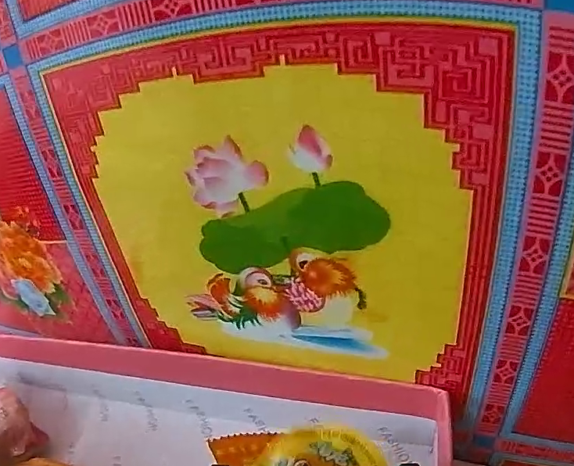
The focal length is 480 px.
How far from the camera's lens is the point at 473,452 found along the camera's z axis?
0.155m

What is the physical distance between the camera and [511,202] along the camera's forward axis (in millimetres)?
102

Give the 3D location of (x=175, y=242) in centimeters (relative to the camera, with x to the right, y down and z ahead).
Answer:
(-3.5, 0.2, 15.1)

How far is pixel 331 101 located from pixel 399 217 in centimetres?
3.3

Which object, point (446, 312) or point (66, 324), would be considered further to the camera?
point (66, 324)

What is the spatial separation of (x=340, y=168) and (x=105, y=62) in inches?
2.76

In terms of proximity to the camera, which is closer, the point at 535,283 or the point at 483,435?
the point at 535,283

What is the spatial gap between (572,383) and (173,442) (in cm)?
15.0

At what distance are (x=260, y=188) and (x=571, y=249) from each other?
80 mm

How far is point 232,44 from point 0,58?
0.084 metres

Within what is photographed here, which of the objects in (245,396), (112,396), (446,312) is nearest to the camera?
(446,312)

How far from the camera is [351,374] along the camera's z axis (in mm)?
155

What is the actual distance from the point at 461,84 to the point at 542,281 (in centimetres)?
5.3

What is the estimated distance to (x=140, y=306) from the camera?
0.178 meters

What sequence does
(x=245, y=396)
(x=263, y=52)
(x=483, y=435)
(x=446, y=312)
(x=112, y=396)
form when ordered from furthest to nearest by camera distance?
(x=112, y=396)
(x=245, y=396)
(x=483, y=435)
(x=446, y=312)
(x=263, y=52)

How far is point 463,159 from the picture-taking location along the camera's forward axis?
101mm

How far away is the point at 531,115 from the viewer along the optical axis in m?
0.089

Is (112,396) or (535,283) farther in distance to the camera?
(112,396)

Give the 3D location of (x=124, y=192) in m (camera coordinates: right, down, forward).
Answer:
(-0.051, -0.014, 0.146)

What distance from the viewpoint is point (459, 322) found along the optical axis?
12.7cm

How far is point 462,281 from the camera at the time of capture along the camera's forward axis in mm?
119

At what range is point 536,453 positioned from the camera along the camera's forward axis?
0.465ft

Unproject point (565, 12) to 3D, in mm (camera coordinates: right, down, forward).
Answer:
(51, -46, 74)
